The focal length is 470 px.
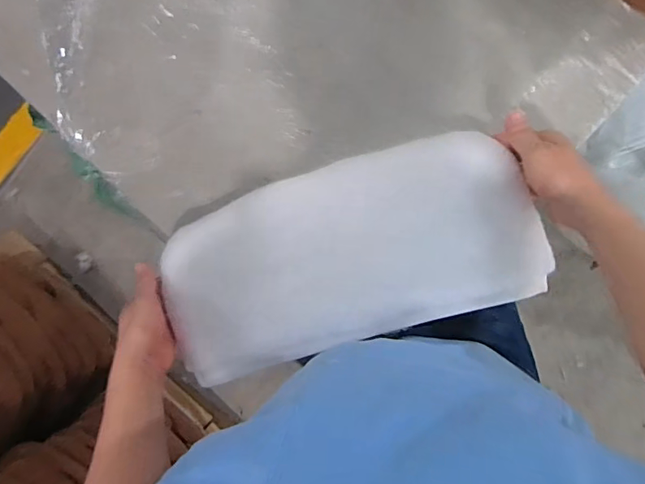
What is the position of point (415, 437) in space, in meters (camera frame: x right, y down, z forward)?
(0.059, 0.124, 0.296)

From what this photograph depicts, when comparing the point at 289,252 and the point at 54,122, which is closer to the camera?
the point at 289,252

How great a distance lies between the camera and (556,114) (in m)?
0.590

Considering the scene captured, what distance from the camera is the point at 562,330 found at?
4.296 feet

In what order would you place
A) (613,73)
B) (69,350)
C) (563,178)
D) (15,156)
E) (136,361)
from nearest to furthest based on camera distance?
(563,178), (136,361), (613,73), (69,350), (15,156)

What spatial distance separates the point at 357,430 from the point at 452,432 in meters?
0.061

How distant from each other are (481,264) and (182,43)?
496 millimetres

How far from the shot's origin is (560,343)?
4.312ft

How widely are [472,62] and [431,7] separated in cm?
8.7

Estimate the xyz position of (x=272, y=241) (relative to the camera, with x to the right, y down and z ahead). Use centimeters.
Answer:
(-6.2, -0.1, 57.8)

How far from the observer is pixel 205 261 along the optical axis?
570 mm

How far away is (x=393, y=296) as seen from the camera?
0.574 metres

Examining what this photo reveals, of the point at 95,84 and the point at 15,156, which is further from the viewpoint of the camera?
the point at 15,156

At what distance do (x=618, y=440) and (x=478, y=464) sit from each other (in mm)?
1260

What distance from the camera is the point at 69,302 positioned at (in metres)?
1.373

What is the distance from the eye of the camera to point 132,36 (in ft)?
2.139

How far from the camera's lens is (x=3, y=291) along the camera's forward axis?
124.1 cm

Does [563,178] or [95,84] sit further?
[95,84]

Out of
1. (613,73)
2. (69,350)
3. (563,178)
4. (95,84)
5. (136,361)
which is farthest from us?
(69,350)

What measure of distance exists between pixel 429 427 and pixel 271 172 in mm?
428

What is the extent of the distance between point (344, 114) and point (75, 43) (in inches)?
15.48

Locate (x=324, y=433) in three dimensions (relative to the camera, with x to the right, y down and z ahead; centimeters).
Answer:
(0.1, 12.5, 30.7)

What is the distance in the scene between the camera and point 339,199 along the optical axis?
0.579 metres
